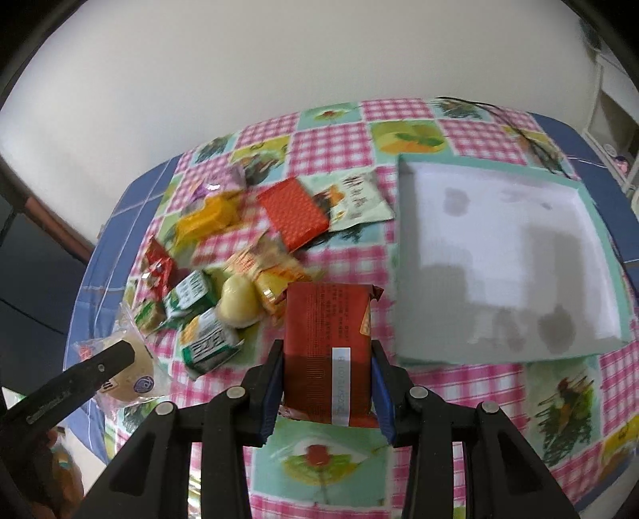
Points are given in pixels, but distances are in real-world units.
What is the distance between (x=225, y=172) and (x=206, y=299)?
0.627 feet

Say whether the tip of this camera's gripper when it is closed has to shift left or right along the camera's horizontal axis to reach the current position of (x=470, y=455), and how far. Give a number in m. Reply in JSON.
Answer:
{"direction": "right", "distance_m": 0.046}

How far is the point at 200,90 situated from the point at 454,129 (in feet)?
1.615

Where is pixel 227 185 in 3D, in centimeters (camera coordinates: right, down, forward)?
(-13.3, -13.3, 30.3)

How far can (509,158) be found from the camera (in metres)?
0.248

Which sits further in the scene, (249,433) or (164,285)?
(164,285)

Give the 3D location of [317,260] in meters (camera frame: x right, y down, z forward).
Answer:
(-0.006, -0.021, 0.251)

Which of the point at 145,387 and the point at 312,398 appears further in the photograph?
the point at 145,387

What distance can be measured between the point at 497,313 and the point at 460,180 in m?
0.168

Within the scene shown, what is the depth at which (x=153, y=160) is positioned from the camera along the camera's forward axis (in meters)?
0.497

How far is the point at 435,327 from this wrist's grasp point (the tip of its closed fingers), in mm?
113

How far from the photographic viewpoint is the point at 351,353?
103mm

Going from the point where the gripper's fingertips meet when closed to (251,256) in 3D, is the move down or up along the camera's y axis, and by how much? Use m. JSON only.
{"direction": "up", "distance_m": 0.060}

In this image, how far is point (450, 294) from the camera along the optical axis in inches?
7.90

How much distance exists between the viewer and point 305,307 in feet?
0.350

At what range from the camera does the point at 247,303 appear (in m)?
0.215

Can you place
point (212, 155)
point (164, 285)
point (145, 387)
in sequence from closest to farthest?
point (145, 387) → point (164, 285) → point (212, 155)

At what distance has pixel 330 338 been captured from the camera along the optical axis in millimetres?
104

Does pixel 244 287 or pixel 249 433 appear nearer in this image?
pixel 249 433

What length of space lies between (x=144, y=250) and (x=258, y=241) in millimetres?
271

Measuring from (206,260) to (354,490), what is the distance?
11.83 inches

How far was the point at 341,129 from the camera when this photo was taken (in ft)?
1.114

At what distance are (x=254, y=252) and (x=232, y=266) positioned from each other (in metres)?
0.029

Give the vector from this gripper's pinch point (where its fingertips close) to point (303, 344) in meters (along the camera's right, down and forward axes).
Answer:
(-0.010, -0.010, -0.027)

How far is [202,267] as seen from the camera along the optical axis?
0.944ft

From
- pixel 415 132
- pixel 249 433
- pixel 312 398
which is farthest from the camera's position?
pixel 415 132

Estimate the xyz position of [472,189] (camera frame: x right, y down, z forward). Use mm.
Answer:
(179, -110, 241)
